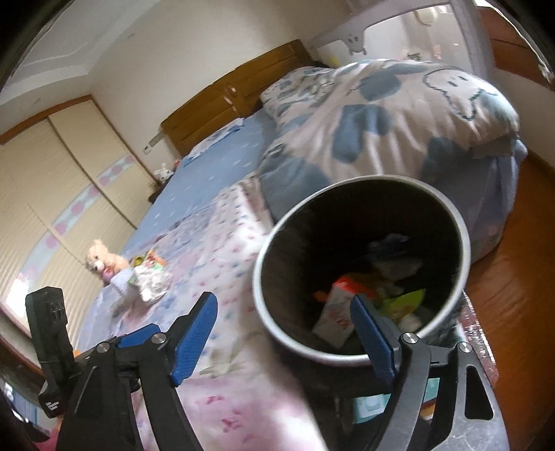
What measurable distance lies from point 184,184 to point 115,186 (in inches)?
50.74

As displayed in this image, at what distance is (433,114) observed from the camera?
226 mm

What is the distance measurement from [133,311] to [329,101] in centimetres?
68.1

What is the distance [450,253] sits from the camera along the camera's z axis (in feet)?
0.463

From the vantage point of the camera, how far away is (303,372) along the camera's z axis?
0.149 meters

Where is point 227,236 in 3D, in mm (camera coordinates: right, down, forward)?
(-86, -3, 330)

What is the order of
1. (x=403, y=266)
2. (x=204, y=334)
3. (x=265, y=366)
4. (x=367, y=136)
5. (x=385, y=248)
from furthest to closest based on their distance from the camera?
(x=367, y=136) → (x=385, y=248) → (x=403, y=266) → (x=265, y=366) → (x=204, y=334)

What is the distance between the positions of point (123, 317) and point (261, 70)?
2292 mm

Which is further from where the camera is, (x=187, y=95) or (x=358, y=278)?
(x=187, y=95)

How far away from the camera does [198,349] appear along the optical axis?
0.082 meters

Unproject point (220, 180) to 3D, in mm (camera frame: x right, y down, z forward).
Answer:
(-264, -244, 866)

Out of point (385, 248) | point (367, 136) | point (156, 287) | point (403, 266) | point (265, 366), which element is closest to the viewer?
point (265, 366)

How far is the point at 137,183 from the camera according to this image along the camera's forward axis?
2.099 metres

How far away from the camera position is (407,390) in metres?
0.045

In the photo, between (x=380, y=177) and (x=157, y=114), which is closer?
(x=380, y=177)

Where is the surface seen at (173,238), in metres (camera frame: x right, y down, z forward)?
(-0.261, 0.002, 0.470)

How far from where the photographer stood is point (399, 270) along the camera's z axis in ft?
0.688

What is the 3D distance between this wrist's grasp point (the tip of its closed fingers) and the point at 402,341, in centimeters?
7.7

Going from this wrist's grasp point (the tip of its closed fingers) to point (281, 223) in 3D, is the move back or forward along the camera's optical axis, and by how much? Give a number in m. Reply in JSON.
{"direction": "forward", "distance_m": 0.121}

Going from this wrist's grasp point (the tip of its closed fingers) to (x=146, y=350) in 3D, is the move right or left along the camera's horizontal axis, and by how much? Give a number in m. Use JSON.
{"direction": "left", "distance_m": 0.054}

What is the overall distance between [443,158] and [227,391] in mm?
401

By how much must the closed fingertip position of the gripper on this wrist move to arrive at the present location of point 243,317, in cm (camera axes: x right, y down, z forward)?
(-4.0, 4.3, 7.3)

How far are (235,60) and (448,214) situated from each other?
7.914 feet

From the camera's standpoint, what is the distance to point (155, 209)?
4.156 ft

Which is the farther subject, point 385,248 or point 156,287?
point 156,287

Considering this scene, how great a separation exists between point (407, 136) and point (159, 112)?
102.58 inches

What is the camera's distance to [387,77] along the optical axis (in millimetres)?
326
